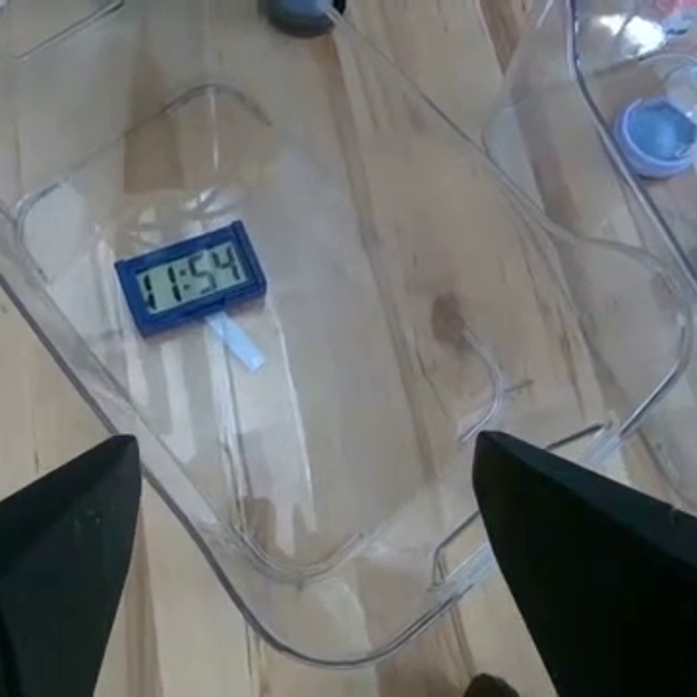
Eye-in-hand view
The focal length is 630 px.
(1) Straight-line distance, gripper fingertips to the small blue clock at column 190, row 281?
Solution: roughly 18.9 centimetres
